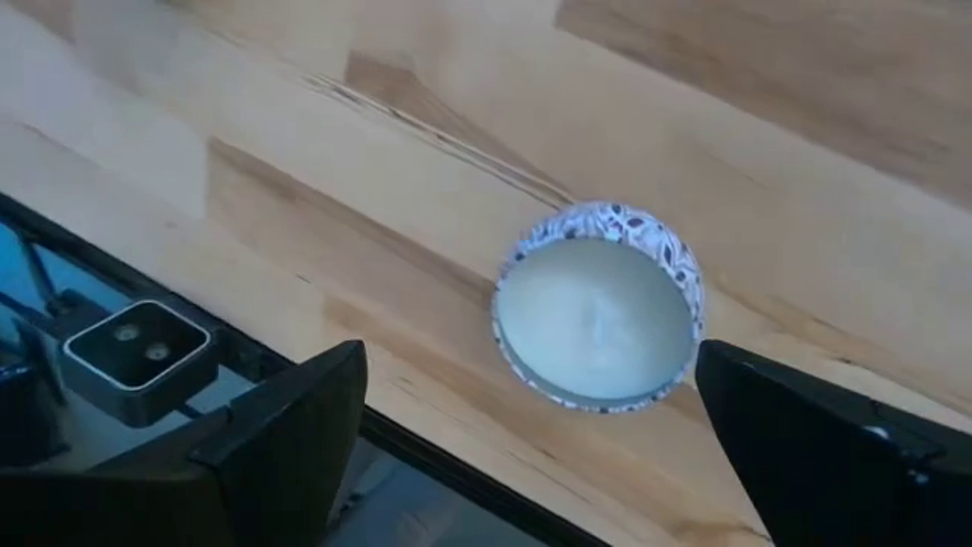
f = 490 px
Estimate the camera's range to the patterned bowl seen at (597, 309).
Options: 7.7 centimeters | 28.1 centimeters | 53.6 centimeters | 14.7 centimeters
14.7 centimeters

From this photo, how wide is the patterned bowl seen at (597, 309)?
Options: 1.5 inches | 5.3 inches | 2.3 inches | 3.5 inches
2.3 inches

